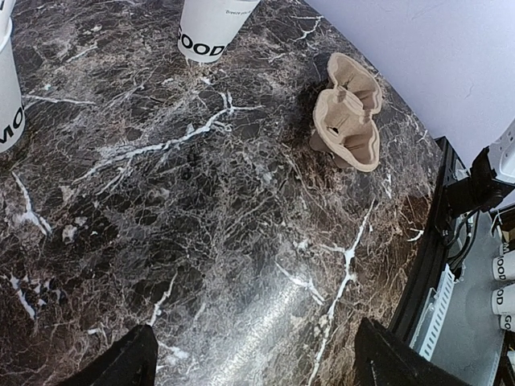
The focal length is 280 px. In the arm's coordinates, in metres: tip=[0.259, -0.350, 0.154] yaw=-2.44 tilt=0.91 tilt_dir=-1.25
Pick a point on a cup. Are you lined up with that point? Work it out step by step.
Cup: pixel (212, 23)
Going straight down, the gripper lands at: (184, 319)
Gap right in the image ≈ -0.014 m (measured parallel to the ground, though from here the point appears right of the landing spot)
Gap up in the image ≈ 0.275 m
Image right, in the arm's axes = (cos(yaw), sin(yaw)) = (cos(-2.44), sin(-2.44)) = (-0.764, -0.645)
Image up, in the arm's axes = (-sin(yaw), cos(yaw)) = (0.645, -0.764)
Move = gap right × image right + gap up × image up = -0.014 × (-0.764, -0.645) + 0.275 × (0.645, -0.764) = (0.188, -0.201) m
Target = tip + move = (0.259, -0.350) + (0.188, -0.201) = (0.447, -0.551) m
Distance to move = √(0.188² + (-0.201)²) = 0.275 m
Lined up (within 0.02 m)? 0.275 ≥ 0.02, so no
